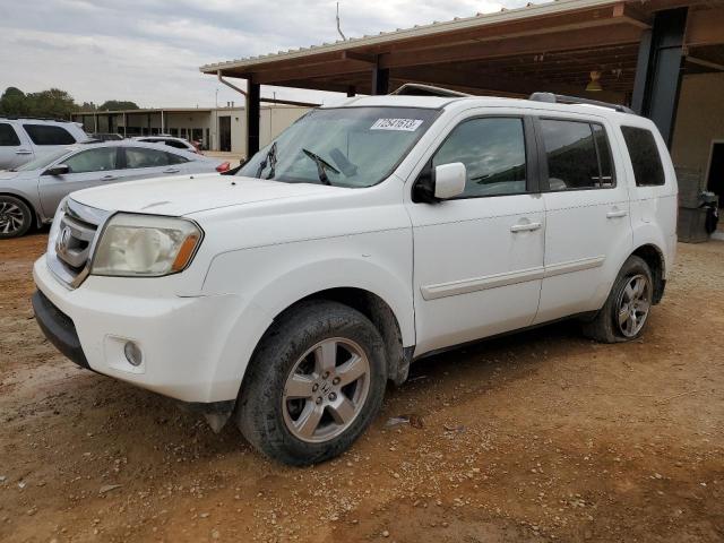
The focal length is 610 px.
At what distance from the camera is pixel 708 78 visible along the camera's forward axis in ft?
47.9

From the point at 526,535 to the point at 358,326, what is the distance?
3.93 feet

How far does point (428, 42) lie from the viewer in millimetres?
11000

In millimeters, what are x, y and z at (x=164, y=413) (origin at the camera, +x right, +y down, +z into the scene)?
(-1137, 818, 3529)

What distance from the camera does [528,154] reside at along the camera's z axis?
3973 millimetres

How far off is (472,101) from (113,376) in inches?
99.9

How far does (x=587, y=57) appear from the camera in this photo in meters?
11.9

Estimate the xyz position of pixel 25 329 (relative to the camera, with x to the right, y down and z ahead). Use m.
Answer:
(-2.72, 0.47, 4.95)

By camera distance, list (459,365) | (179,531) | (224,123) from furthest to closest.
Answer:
(224,123) > (459,365) > (179,531)

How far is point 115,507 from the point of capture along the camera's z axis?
268cm

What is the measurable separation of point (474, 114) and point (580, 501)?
2.21m

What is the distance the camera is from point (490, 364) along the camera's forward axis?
4.52 m

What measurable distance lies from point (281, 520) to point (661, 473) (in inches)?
76.3

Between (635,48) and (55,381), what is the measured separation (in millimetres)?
10647

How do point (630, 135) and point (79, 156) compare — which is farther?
point (79, 156)

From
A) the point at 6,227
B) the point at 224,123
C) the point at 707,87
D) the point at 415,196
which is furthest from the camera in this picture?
the point at 224,123

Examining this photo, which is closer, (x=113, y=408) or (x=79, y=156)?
(x=113, y=408)

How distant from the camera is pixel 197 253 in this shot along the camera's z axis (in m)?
2.55

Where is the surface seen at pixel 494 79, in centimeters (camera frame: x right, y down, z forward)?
(325, -469, 1498)

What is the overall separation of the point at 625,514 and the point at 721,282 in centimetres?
591

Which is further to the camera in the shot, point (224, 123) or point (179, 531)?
point (224, 123)

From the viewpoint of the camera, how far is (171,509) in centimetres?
268

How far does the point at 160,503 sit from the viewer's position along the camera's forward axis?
107 inches
